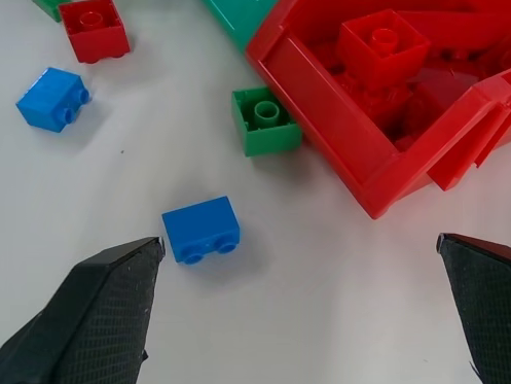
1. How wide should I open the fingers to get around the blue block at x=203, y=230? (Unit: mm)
30 mm
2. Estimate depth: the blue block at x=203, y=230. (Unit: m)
0.176 m
